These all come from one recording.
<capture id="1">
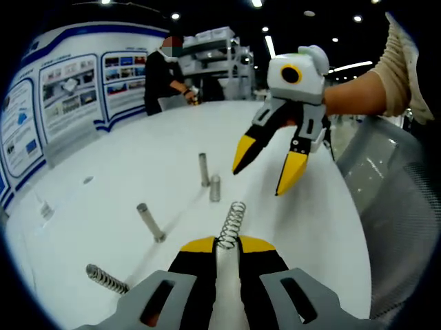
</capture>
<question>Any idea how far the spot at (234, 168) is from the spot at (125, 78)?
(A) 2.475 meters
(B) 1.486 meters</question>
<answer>A</answer>
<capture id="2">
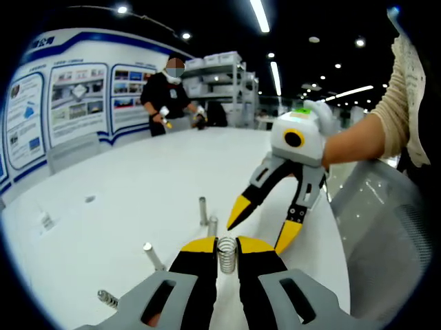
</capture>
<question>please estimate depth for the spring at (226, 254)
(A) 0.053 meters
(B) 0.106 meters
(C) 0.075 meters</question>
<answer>B</answer>
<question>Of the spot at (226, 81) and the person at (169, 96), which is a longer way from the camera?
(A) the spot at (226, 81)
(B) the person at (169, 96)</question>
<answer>A</answer>
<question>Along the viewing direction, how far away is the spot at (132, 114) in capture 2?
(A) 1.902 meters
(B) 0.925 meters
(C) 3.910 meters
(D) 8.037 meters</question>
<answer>A</answer>
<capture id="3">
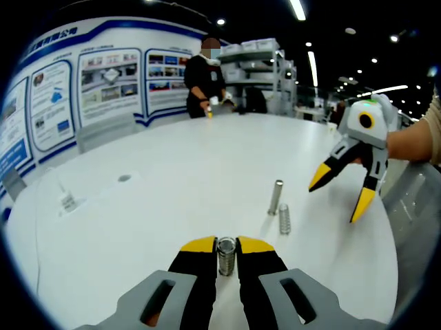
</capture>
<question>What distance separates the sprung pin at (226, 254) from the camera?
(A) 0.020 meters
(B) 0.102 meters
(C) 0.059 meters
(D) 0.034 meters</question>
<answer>B</answer>
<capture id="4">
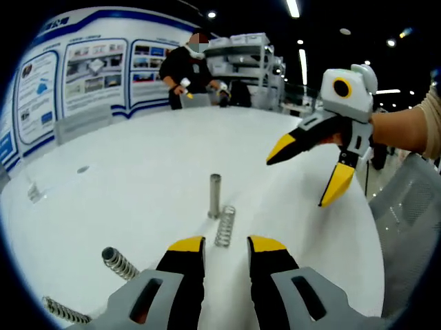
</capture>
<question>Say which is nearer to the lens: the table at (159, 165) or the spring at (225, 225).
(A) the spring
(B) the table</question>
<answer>A</answer>
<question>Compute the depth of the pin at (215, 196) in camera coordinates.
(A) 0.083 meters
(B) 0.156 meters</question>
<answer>B</answer>
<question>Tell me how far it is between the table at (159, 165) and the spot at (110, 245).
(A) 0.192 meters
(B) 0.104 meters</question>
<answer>A</answer>
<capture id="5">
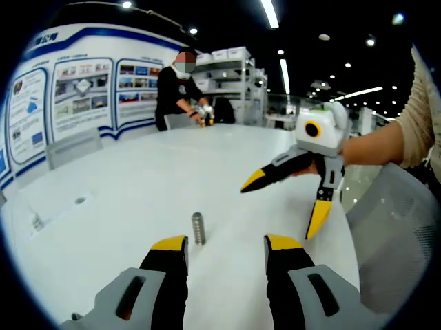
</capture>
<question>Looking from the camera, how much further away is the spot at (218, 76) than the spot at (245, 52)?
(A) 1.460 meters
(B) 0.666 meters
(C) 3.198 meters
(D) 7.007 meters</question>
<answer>A</answer>
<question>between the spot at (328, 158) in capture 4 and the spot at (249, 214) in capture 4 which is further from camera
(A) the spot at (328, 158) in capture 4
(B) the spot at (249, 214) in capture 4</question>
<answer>A</answer>
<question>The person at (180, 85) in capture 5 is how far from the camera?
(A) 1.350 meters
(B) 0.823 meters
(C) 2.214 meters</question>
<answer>A</answer>
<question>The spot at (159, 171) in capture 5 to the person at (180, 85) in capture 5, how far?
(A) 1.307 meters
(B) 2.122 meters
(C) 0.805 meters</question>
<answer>A</answer>
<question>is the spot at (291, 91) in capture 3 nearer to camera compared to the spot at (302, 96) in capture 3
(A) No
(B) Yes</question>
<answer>B</answer>
